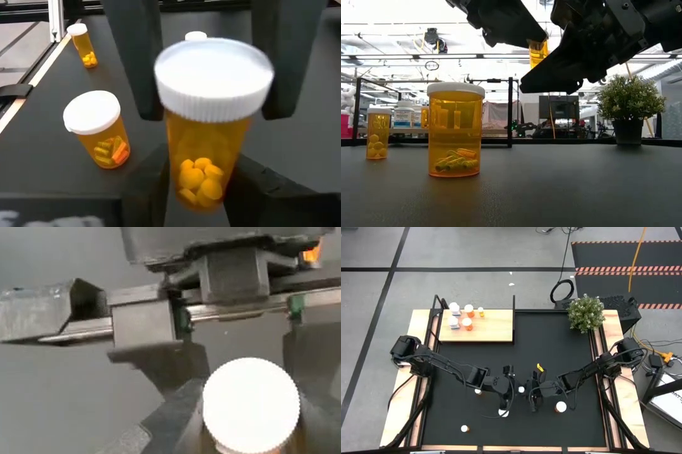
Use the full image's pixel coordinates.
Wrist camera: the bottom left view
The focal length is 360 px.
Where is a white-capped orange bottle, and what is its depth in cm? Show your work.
Position in the image: (251, 407)
Opposite edges: (204, 385), (290, 437)
Span in pixels = √((290 - 204)² + (437 - 385)²) = 100 px
Actual span ≈ 2.6 cm
Distance = focal length × actual span / span in pixels = 360 × 2.6 / 100 = 9.4 cm
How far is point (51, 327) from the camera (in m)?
0.123
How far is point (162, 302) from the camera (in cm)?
12.9
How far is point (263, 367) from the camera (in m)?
0.100
